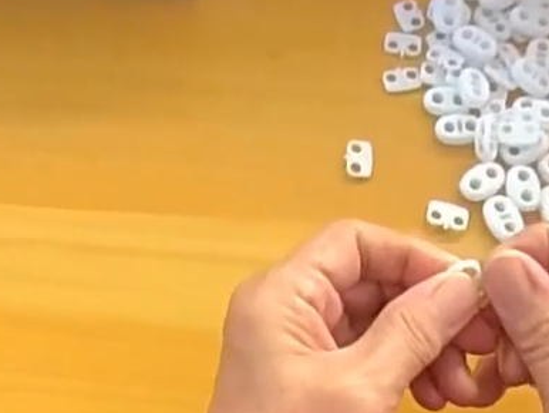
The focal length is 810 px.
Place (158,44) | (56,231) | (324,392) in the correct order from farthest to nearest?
(158,44) → (56,231) → (324,392)

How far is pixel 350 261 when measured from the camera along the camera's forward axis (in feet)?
0.93

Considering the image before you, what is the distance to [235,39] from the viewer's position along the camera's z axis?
41.3 cm

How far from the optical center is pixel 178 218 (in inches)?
15.15

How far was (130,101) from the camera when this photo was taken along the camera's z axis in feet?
1.32

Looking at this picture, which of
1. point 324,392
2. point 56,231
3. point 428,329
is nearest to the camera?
point 324,392

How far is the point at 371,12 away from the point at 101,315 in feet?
0.67

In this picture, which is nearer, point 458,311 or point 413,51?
point 458,311

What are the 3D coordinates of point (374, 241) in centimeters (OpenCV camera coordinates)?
(3.5, 1.2, 28.6)

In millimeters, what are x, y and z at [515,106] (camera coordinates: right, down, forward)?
(117, -49, 394)

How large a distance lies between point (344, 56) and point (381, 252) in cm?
15.5

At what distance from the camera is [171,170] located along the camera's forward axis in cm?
39.1

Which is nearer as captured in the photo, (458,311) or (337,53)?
(458,311)

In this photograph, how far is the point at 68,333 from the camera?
368 mm

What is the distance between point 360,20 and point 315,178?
0.302 ft

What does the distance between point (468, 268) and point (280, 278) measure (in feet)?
0.22

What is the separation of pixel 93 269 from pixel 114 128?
7.2cm

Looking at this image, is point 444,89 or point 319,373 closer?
point 319,373

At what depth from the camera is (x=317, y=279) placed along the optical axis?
0.901 ft

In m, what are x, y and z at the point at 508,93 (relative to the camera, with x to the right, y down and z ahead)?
(0.114, -0.055, 0.397)

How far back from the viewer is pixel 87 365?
368 millimetres

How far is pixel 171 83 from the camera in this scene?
0.41 metres
